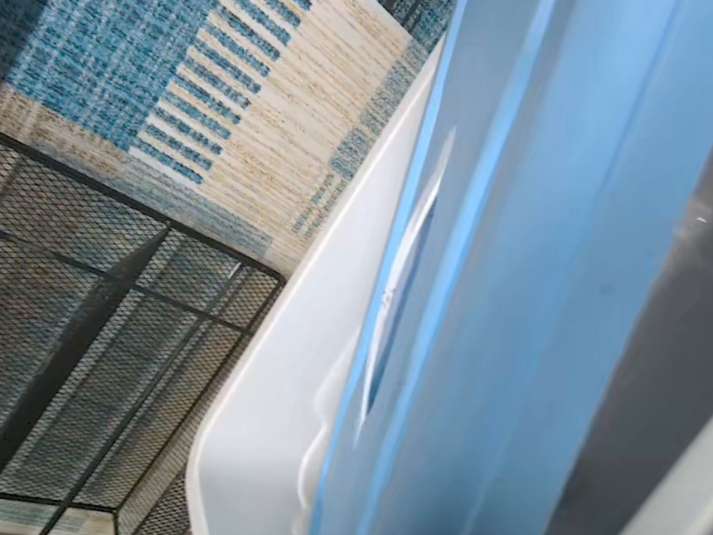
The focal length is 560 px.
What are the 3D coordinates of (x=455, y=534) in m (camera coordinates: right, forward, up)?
(0.013, 0.069, -0.032)

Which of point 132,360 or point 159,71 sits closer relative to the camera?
point 159,71

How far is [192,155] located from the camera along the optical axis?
0.50 metres

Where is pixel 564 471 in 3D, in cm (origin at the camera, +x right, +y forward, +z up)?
(2.6, 6.7, -2.4)

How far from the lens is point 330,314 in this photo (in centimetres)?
34.5

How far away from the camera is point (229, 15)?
1.491 ft

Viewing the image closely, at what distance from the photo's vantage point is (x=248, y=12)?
45.7 cm

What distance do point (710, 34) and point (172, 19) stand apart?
0.45 m

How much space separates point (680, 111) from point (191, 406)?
581 millimetres

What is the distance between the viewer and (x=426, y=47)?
50.6 centimetres

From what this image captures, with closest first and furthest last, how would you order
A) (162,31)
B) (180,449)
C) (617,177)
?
(617,177)
(162,31)
(180,449)

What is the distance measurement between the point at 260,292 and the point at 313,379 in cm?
19.3

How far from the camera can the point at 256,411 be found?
36.0cm

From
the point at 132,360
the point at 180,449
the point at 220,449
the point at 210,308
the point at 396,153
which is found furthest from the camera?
the point at 180,449

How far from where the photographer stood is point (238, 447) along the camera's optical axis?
351 mm

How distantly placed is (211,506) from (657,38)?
31.4 centimetres

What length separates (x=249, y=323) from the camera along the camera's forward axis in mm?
555

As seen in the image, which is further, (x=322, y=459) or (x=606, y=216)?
(x=322, y=459)

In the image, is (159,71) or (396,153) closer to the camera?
(396,153)

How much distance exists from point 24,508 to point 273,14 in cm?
51.5

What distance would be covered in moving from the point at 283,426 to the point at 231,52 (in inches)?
11.06

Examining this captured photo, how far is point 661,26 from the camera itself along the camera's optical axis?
0.06 meters

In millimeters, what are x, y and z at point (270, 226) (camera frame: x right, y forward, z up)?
(-80, 543, 35)
